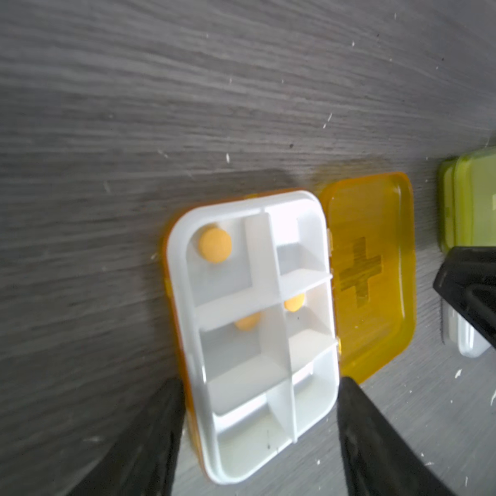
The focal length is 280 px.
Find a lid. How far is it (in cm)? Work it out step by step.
Location: (368, 205)
Endpoints: (363, 177), (385, 363)
Span in the image = sqrt((385 - 363)^2 + (363 - 177)^2) = 187 px
Actual span ≈ 10.3 cm
Depth = focal length * actual span / span in the image = 280 * 10.3 / 187 = 15.4 cm
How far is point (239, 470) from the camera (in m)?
0.093
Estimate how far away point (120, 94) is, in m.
0.083
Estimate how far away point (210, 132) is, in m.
0.099
